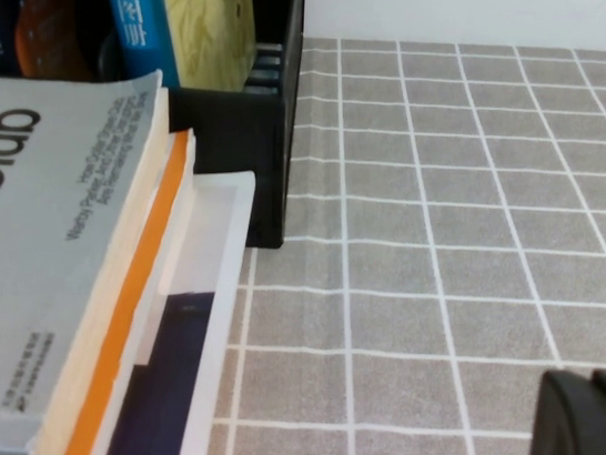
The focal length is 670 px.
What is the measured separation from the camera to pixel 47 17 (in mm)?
377

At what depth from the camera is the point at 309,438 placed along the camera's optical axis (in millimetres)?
273

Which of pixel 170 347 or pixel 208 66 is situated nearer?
pixel 170 347

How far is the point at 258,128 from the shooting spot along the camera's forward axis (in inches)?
11.94

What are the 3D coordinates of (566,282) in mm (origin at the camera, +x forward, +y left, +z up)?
(350, -138, -29)

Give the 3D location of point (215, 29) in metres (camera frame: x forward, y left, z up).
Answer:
(0.405, 0.052, 0.118)

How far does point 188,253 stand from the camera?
0.942ft

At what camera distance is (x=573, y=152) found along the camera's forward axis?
44.6 centimetres

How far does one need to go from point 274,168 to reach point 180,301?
86 millimetres

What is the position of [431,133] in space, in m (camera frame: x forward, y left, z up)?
(0.456, -0.087, 0.064)

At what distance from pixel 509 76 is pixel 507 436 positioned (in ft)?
1.08

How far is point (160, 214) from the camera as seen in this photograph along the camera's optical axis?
26.1 centimetres

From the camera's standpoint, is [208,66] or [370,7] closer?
[208,66]

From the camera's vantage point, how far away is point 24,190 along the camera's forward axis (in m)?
0.24

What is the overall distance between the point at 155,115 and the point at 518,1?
0.38 meters

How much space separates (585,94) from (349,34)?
0.19m

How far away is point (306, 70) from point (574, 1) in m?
0.22

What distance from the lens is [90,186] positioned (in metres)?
0.24

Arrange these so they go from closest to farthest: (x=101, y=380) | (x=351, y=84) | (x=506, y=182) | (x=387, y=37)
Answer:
(x=101, y=380) < (x=506, y=182) < (x=351, y=84) < (x=387, y=37)

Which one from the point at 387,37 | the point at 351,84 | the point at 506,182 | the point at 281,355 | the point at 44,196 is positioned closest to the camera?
the point at 44,196

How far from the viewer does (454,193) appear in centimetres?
40.6

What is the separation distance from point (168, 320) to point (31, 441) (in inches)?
3.79

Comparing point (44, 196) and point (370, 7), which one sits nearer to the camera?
point (44, 196)
